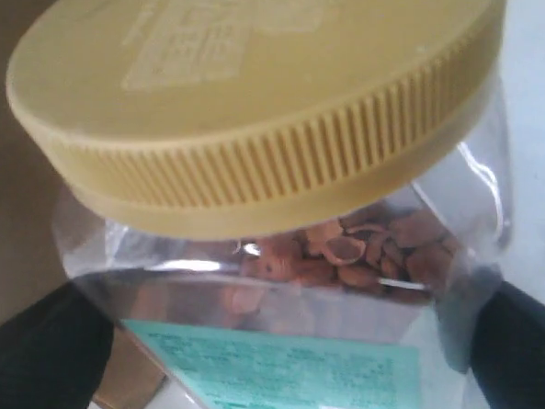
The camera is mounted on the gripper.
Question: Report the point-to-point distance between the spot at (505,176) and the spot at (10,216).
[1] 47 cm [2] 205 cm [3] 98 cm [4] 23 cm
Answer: [4]

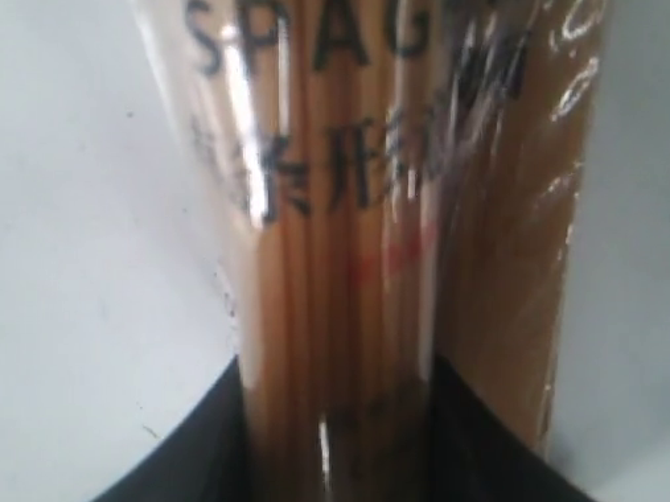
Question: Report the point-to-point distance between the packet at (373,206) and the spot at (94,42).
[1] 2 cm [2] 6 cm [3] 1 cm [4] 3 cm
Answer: [2]

